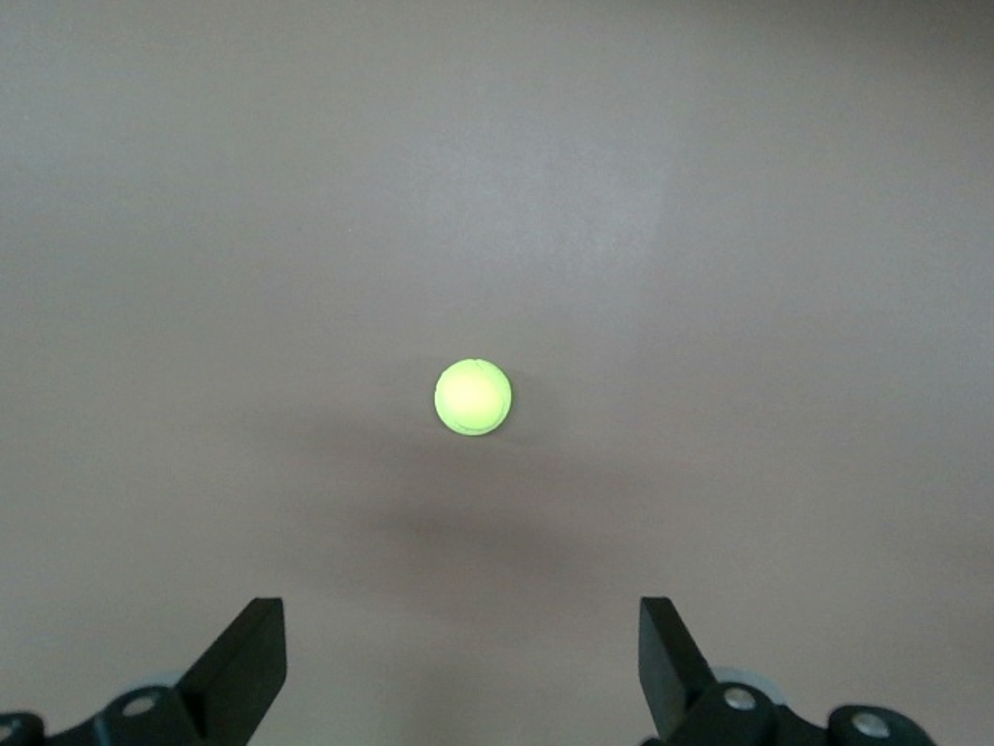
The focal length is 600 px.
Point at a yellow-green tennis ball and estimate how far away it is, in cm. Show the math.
Pixel: (474, 387)
Endpoints: (435, 397), (511, 397)
Size in the image = 511 - 435 = 76 px
Physical size: about 6.5 cm
Distance from the camera = focal length * physical size / size in the image = 600 * 6.5 / 76 = 51.3 cm
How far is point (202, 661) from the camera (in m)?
0.119
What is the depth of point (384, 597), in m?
0.581
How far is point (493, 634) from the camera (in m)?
0.582
